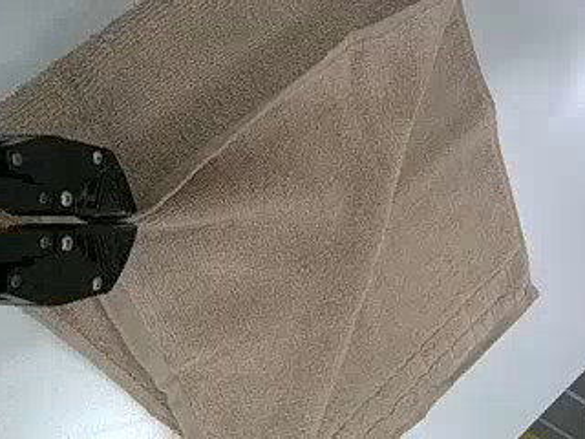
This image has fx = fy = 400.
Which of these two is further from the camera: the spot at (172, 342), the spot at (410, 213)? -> spot at (410, 213)
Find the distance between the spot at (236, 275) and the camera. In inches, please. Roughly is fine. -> 10
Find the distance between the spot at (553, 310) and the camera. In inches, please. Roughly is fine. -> 18
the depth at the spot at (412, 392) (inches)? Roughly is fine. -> 15
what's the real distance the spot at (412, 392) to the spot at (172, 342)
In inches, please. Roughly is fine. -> 9
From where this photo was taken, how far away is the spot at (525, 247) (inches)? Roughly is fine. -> 16
